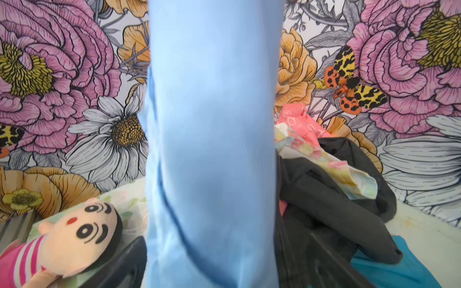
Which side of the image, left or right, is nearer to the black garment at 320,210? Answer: right
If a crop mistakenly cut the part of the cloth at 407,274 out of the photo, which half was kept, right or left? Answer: left
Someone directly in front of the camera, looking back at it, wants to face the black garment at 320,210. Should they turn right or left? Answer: left
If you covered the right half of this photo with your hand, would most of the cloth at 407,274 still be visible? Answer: no
